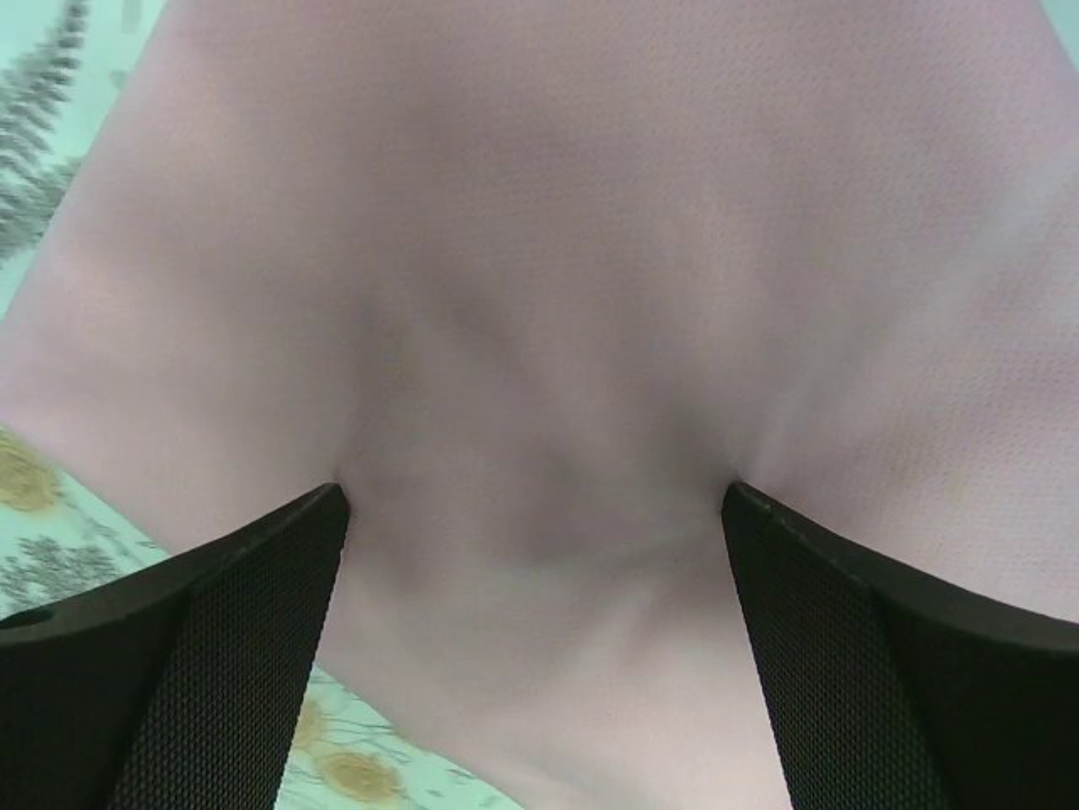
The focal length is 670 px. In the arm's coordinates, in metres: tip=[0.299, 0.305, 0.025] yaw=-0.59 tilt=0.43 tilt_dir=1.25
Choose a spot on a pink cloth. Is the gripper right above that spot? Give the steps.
Pink cloth: at (533, 270)
Spot straight below the gripper: (535, 489)
Error right in the image: about 0.001 m
Error up in the image: about 0.051 m
Image right, in the arm's axes = (cos(yaw), sin(yaw)) = (cos(-0.59), sin(-0.59)) = (0.831, -0.556)
Image up, in the arm's axes = (-sin(yaw), cos(yaw)) = (0.556, 0.831)
Move = error right * image right + error up * image up = 0.001 * (0.831, -0.556) + 0.051 * (0.556, 0.831) = (0.029, 0.042) m
Target = tip + move = (0.299, 0.305) + (0.029, 0.042) = (0.328, 0.347) m
Length of the move = sqrt(0.029^2 + 0.042^2) = 0.051 m
Lined up (within 0.02 m)? 0.051 >= 0.02, so no
